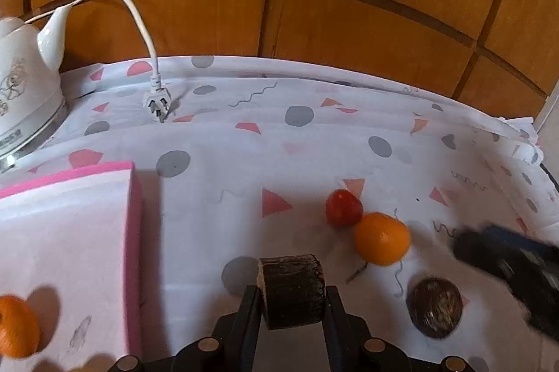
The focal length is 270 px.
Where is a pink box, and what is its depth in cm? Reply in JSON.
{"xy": [134, 249], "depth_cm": 14.1}
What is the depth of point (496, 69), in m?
0.375
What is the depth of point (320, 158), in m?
0.251
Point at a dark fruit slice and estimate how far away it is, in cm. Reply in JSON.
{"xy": [292, 293], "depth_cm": 10.6}
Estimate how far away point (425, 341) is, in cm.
15.5
